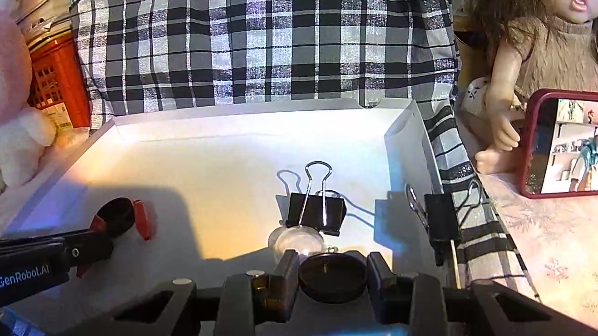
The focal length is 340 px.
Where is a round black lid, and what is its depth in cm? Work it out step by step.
Pixel: (334, 276)
Endpoints: (333, 251), (333, 304)
Span in the image = 304 − 251 = 53 px
Real span ≈ 2.4 cm
Distance = focal length × real span / span in the image = 340 × 2.4 / 53 = 15.4 cm
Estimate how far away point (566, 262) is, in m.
0.167
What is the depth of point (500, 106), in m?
0.233
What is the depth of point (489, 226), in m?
0.190
